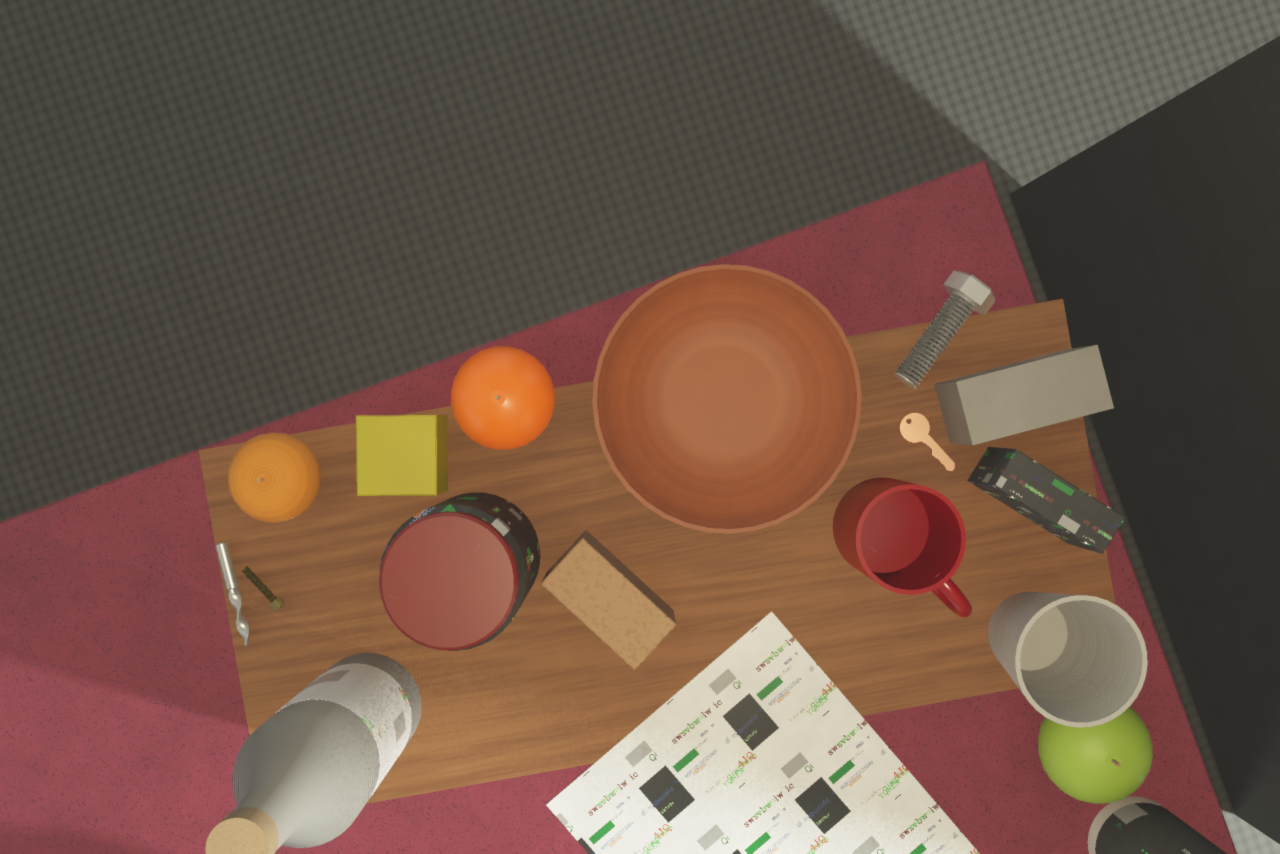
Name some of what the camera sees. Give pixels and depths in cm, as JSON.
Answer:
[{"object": "cube", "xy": [402, 455], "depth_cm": 85.7}, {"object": "block", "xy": [1024, 395], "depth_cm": 85.1}]

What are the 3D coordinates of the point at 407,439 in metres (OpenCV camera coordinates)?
(-0.154, 0.008, 0.857)

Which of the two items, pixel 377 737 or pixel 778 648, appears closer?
pixel 377 737

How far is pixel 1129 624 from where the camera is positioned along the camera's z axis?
2.654 feet

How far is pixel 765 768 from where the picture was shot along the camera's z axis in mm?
914

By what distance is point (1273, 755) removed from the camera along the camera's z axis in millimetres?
1380

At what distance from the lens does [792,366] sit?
90.5 centimetres

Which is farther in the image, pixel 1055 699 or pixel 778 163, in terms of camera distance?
pixel 778 163

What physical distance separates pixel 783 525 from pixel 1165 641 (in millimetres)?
861

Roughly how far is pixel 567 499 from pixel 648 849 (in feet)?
0.835

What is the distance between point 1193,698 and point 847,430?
3.020 feet

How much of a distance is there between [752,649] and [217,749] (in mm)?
385

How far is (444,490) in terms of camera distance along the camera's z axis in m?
0.892

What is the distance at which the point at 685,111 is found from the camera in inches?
61.08

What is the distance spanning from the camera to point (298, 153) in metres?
1.549

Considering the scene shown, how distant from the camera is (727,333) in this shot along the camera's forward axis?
907 mm

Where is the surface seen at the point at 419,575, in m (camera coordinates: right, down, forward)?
(-0.130, 0.088, 0.761)

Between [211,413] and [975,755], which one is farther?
[211,413]
